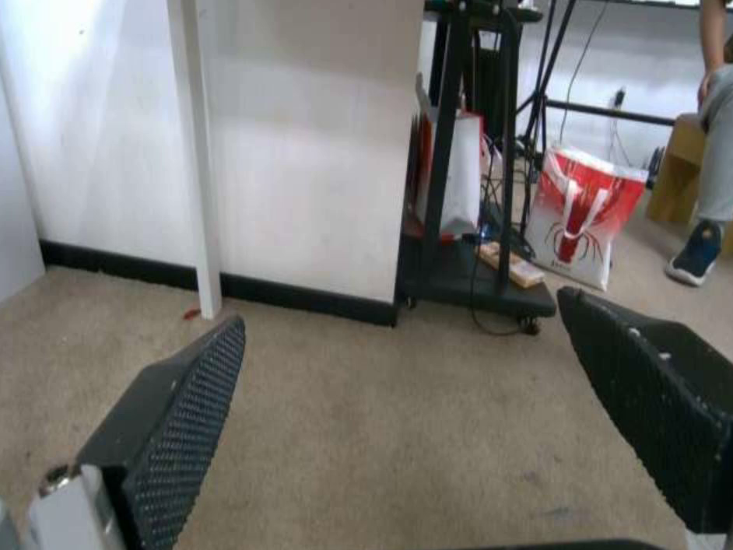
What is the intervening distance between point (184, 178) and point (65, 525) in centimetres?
91.2

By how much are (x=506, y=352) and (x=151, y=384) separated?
3.038 ft

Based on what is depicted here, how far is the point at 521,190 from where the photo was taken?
5.879 ft

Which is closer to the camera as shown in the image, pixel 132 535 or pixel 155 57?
pixel 132 535

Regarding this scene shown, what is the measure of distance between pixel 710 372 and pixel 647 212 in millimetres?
2380

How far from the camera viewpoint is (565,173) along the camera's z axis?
3.996 ft

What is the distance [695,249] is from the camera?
1.377 meters

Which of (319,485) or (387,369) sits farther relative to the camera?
(387,369)

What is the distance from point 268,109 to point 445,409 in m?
0.590

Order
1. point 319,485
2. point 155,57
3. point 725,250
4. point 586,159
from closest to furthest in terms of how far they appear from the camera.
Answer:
point 319,485
point 155,57
point 586,159
point 725,250

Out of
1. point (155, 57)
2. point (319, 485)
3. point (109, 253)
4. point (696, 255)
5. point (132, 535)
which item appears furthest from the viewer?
point (696, 255)

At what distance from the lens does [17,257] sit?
2.857 feet

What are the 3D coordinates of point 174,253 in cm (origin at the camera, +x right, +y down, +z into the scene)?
(-47.4, -3.9, 93.8)

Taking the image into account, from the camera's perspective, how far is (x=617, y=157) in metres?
2.648

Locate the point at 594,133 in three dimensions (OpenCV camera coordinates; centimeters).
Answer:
(159.1, -73.7, 261.7)

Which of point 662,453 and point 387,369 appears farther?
point 387,369

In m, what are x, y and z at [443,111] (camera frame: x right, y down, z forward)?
(0.180, -0.284, 0.883)

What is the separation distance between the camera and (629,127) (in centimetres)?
257.0

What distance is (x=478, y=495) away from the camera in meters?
0.612

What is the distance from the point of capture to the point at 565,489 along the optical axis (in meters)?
0.637

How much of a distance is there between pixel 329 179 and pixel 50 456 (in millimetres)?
609

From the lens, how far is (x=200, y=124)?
0.748 metres

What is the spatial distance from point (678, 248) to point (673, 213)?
36.9cm
